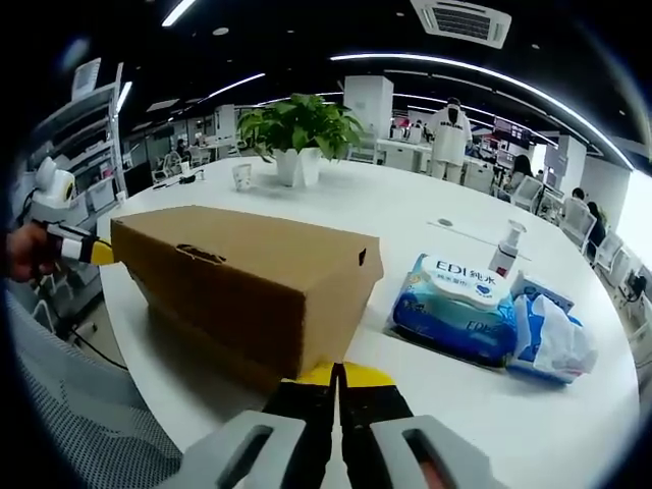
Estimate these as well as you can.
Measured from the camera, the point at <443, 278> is 0.7 feet away.
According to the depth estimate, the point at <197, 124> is 13.3 feet from the camera.
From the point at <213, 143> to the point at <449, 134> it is 16.6 feet.
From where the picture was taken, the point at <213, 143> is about 13.3 feet away.
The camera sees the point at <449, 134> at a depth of 6.6 feet.
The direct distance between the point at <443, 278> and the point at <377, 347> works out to 0.3 feet.
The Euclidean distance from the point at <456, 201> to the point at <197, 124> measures 21.5 feet.
